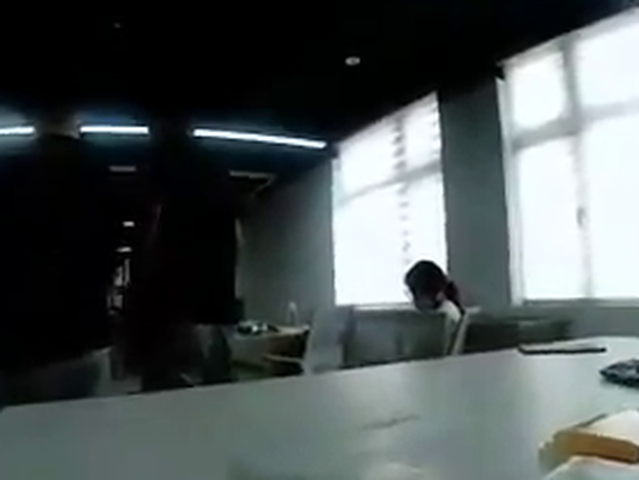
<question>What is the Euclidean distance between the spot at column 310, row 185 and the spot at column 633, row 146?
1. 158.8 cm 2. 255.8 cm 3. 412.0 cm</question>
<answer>3. 412.0 cm</answer>
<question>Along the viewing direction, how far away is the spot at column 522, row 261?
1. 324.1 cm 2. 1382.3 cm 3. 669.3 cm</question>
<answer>1. 324.1 cm</answer>
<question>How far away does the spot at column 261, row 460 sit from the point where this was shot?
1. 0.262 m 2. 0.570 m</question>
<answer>2. 0.570 m</answer>
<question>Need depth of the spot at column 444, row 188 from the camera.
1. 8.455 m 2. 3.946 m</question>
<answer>2. 3.946 m</answer>
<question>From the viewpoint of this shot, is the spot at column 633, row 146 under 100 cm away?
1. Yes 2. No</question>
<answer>2. No</answer>
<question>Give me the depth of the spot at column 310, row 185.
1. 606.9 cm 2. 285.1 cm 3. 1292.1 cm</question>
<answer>1. 606.9 cm</answer>
